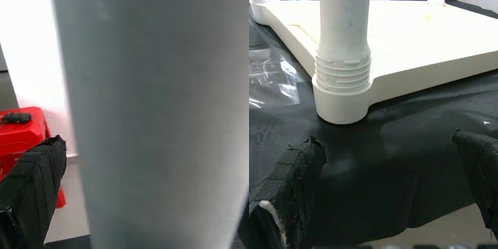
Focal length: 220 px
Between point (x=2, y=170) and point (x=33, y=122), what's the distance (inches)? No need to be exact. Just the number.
12
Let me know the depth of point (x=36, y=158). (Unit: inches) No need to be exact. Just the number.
3
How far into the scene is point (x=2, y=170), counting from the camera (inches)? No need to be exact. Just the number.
42
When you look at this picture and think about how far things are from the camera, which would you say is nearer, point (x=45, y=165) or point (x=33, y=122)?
point (x=45, y=165)
